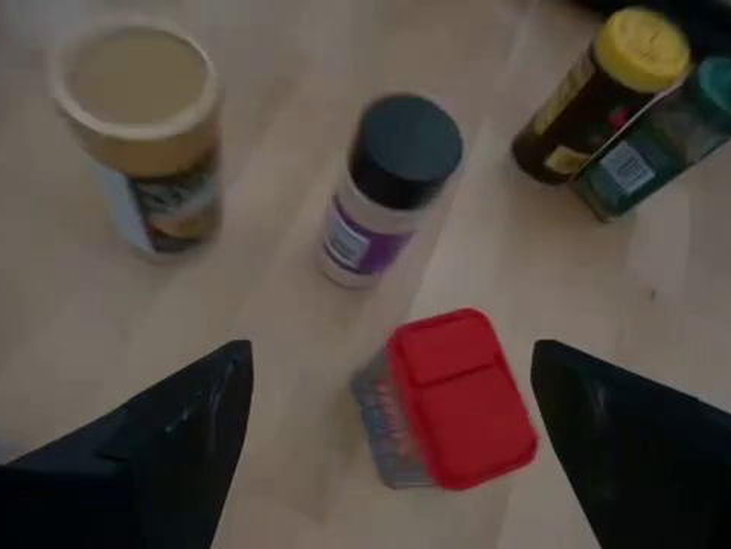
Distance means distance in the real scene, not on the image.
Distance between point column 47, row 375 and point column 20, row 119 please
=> Point column 47, row 375 and point column 20, row 119 sit about 15.4 cm from each other.
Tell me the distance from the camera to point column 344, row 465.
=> The z-distance from the camera to point column 344, row 465 is 24.7 cm.
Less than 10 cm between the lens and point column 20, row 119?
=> No
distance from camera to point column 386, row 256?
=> Point column 386, row 256 has a depth from the camera of 25.1 cm.
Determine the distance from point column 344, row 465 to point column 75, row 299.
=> The direct distance between point column 344, row 465 and point column 75, row 299 works out to 16.2 cm.
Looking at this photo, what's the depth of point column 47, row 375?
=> The camera is separated from point column 47, row 375 by 23.1 cm.
